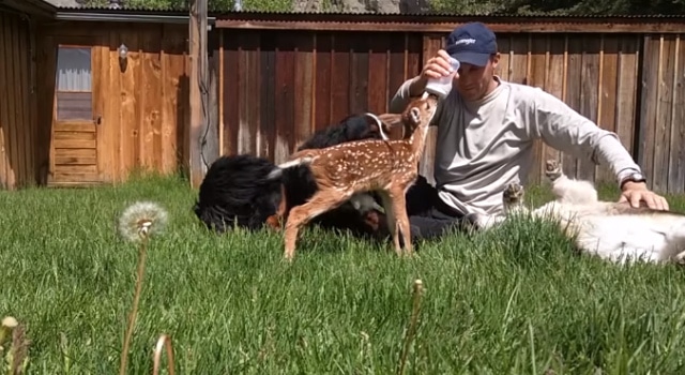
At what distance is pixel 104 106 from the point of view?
1099 cm

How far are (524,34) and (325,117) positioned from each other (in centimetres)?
302

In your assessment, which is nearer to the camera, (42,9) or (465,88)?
(465,88)

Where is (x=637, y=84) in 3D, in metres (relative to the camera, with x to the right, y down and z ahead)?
(4.15, -1.45, 10.33)

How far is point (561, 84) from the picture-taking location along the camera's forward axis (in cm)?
1041

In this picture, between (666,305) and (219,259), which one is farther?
(219,259)

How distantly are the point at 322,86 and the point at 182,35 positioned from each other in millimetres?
2358

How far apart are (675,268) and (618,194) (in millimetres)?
5315

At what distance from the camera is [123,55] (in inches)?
428

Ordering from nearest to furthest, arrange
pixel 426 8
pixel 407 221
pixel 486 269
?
1. pixel 486 269
2. pixel 407 221
3. pixel 426 8

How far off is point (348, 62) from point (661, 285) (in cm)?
769

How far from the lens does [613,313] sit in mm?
2352

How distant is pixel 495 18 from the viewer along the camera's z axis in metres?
10.2

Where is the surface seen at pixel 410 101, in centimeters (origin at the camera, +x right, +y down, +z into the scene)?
(46, -58, 491)

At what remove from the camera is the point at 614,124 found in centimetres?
1041

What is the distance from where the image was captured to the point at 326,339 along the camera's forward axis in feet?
7.47

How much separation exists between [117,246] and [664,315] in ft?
9.04

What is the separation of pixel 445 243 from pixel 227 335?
6.48 feet

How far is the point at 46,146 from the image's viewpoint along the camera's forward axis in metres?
11.1

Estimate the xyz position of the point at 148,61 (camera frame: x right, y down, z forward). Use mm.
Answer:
(-2895, -1874, 10938)

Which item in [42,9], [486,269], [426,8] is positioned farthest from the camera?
[426,8]

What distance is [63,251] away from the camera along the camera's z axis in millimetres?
3861
